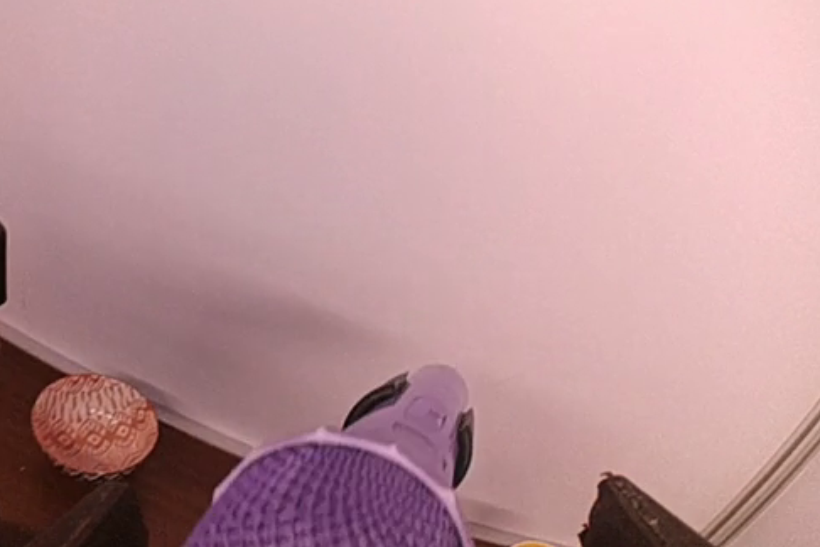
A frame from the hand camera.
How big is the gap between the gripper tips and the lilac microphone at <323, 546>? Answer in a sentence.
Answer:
The Euclidean distance from the gripper fingertips to the lilac microphone at <323, 546> is 26 millimeters.
